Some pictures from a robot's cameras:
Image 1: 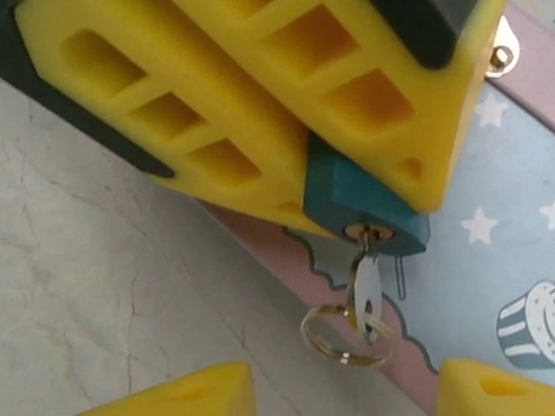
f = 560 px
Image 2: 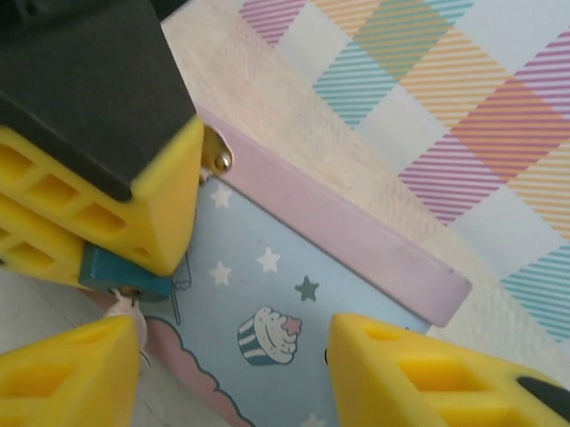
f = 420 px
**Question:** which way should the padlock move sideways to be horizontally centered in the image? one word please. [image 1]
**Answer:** left

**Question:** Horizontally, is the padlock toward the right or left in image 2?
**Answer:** left

